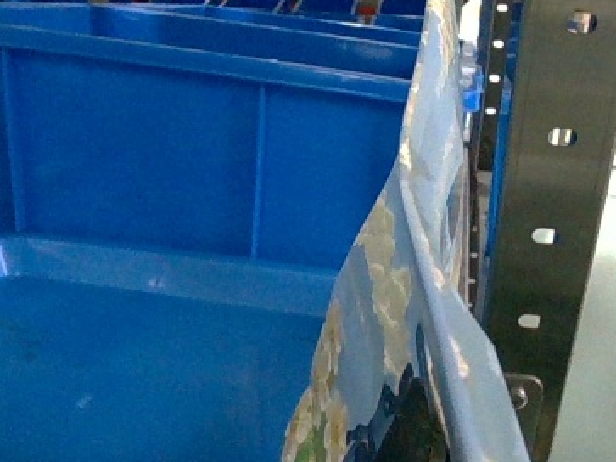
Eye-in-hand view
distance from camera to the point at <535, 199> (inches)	12
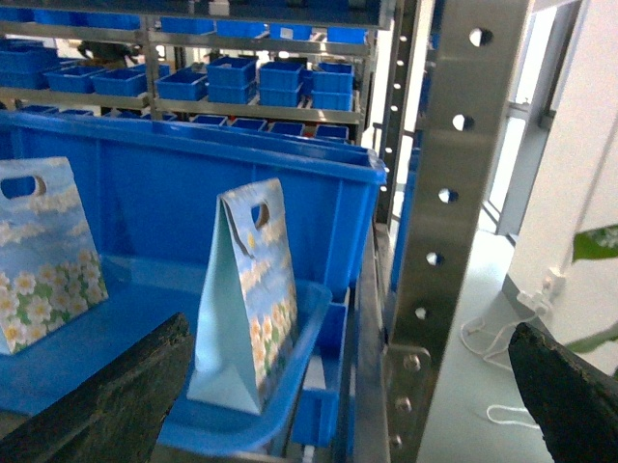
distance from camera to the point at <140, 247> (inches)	19
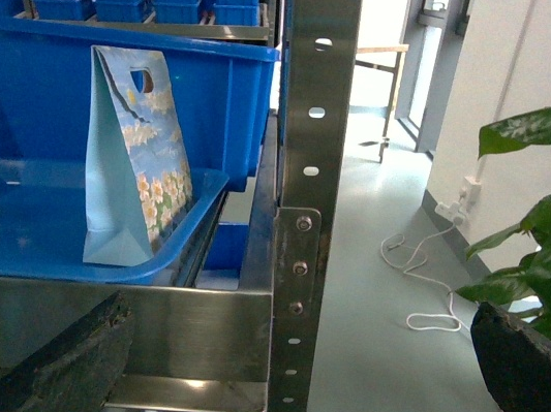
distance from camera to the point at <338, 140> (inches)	13
